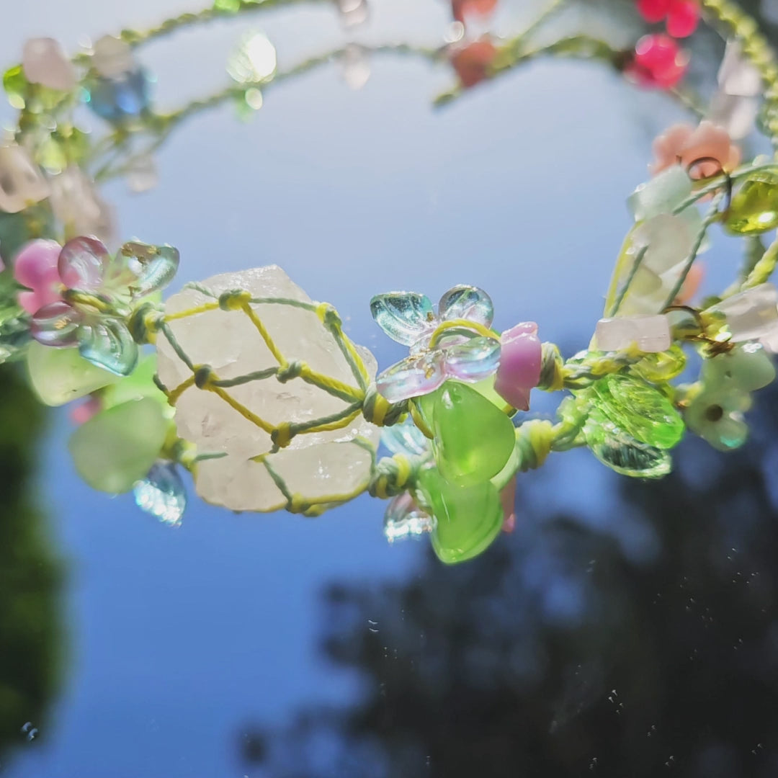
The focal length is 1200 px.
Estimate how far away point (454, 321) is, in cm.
11.7
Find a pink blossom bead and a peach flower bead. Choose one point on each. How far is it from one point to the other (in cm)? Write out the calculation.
Pink blossom bead: pixel (519, 364), depth: about 11.9 cm
Peach flower bead: pixel (696, 149), depth: about 14.0 cm
Difference in the image plane: about 3.4 cm
Depth difference = 14.0 - 11.9 = 2.1 cm
Total distance = sqrt(difference in the image plane^2 + depth difference^2) = sqrt(3.4^2 + 2.1^2) = 4.0 cm
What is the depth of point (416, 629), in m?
0.167
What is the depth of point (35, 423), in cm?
18.2
